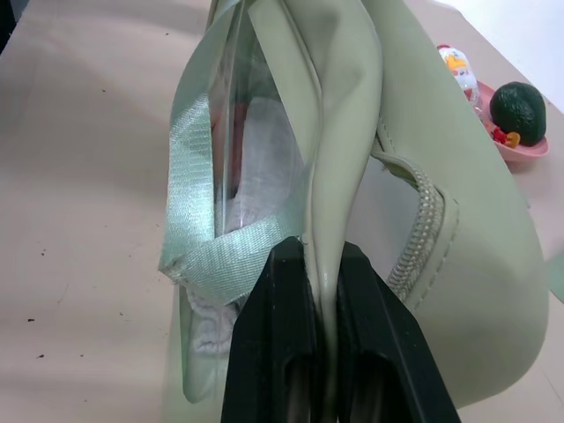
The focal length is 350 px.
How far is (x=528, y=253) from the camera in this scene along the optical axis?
0.086 meters

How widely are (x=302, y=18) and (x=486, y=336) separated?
0.381 ft

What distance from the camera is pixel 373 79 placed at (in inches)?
3.94

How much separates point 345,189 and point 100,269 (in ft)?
0.544

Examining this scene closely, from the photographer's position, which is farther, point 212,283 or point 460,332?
point 212,283

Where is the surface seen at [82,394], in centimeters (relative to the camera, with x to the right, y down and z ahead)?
(-8.9, 8.3, 15.7)

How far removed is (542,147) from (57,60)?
53.3cm

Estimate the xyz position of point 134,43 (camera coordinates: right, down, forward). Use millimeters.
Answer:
(-141, -164, 339)

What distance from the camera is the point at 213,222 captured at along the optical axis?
15.3 cm

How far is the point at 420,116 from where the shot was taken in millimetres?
105

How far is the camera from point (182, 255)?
0.434ft

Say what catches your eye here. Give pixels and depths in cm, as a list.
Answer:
- dark avocado toy (518, 107): 42.2 cm
- pink plate (531, 151): 41.5 cm

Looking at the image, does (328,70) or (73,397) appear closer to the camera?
(328,70)

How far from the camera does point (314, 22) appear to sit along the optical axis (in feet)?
0.394

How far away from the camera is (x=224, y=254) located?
4.48 inches

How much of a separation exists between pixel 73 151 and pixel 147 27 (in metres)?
0.195

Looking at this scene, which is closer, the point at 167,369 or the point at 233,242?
the point at 233,242

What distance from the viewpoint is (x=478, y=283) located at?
8.2 cm
